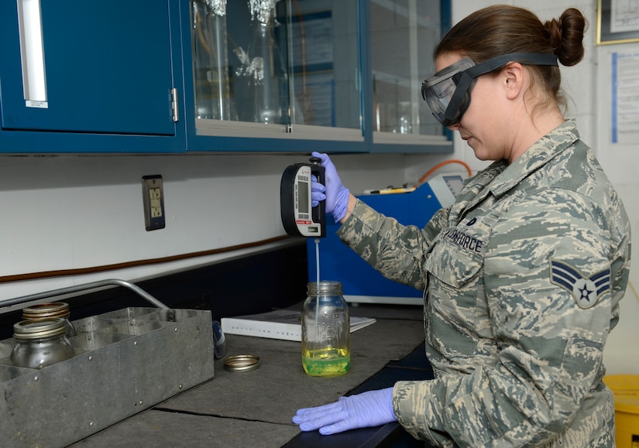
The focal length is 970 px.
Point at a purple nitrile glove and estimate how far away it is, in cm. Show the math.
Location: (348, 413)
Opposite edges: (293, 422), (392, 405)
Span in pixels = sqrt((392 - 293)**2 + (422 - 405)**2) = 100 px
Actual span ~ 16.7 cm
Distance = focal length * actual span / span in pixels = 970 * 16.7 / 100 = 162.0 cm
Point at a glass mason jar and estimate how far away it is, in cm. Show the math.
Location: (325, 330)
Opposite edges: (324, 280), (327, 376)
Span in pixels = sqrt((327 - 324)**2 + (376 - 280)**2) = 96 px
Actual span ~ 18.4 cm
Distance = focal length * actual span / span in pixels = 970 * 18.4 / 96 = 185.9 cm
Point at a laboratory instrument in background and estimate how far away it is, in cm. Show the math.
Location: (398, 209)
Opposite edges: (342, 292), (466, 165)
Span in pixels = sqrt((466 - 342)**2 + (292 - 165)**2) = 177 px
Actual span ~ 43.9 cm
Distance = focal length * actual span / span in pixels = 970 * 43.9 / 177 = 240.6 cm
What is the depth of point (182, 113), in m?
1.76
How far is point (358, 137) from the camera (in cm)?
236.9
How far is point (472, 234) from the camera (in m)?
1.65
